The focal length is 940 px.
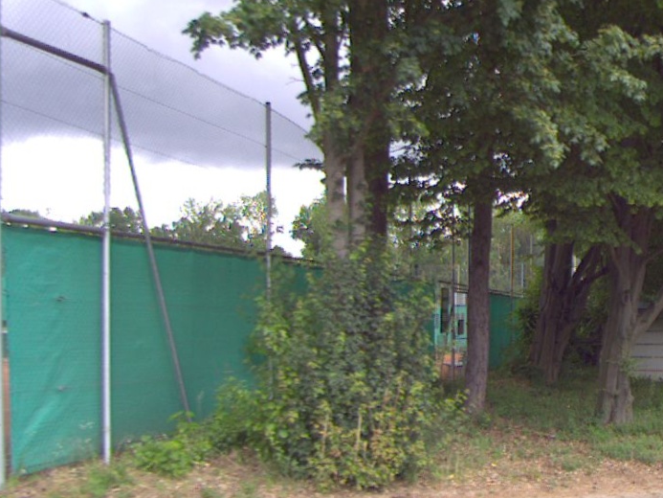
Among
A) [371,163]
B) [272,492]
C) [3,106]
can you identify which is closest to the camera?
[272,492]

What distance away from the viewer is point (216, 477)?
314 inches

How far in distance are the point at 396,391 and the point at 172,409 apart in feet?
10.0

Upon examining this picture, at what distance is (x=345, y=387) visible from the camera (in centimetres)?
790

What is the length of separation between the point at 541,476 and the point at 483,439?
1427mm

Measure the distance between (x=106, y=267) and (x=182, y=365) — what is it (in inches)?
64.0

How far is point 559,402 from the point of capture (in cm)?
1384

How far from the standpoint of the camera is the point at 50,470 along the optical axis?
7.78m

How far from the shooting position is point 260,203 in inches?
487

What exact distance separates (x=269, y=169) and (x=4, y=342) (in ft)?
17.3

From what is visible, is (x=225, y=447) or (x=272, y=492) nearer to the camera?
(x=272, y=492)

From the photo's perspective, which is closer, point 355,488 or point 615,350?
point 355,488

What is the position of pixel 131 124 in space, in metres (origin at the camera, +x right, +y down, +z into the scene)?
(-1.86, -1.12, 9.71)

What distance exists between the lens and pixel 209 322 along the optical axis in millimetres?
11255

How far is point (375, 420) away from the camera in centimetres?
820

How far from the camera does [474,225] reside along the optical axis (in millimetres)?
12562

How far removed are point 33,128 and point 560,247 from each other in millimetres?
11669

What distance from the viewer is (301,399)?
811 centimetres

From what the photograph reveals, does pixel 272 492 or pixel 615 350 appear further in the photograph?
pixel 615 350

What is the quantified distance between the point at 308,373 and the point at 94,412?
240 centimetres

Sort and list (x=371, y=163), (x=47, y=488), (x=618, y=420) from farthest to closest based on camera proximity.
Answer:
(x=618, y=420) → (x=371, y=163) → (x=47, y=488)

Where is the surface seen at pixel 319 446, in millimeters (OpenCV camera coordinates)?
(-105, 1603, 7972)

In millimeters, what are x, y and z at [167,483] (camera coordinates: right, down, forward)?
(-1295, 1804, 7713)
